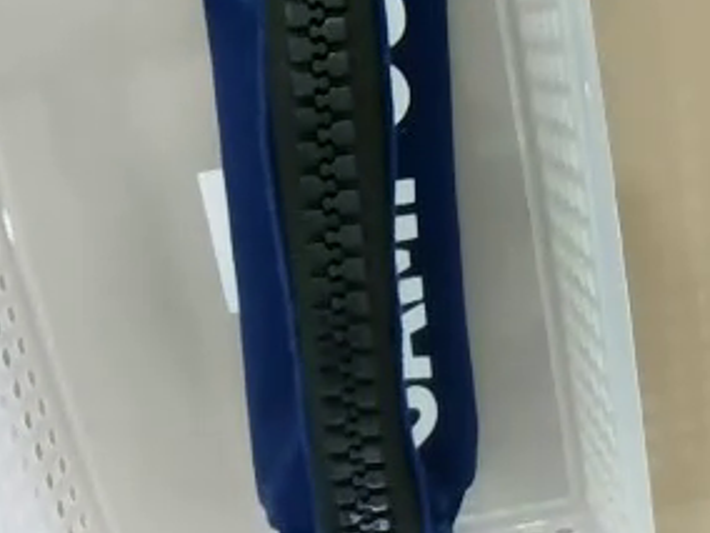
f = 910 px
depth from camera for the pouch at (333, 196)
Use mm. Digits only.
209

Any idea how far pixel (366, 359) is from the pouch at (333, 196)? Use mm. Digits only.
40

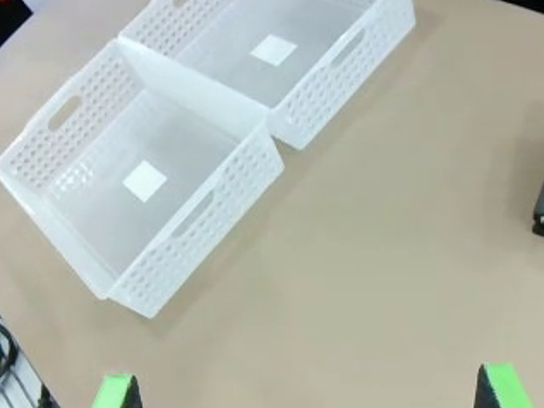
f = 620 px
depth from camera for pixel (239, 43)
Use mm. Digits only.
727

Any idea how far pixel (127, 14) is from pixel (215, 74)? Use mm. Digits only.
260

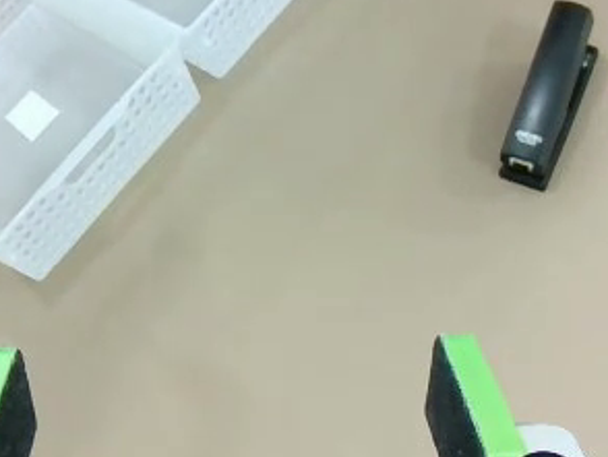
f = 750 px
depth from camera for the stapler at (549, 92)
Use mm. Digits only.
449

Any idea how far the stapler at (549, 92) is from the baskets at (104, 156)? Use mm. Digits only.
307

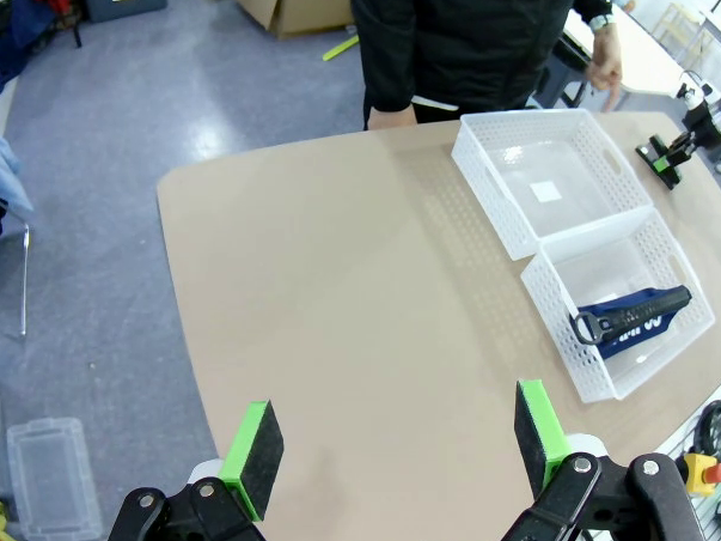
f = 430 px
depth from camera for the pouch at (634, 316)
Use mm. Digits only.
457

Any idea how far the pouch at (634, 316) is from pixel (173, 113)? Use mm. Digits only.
1912

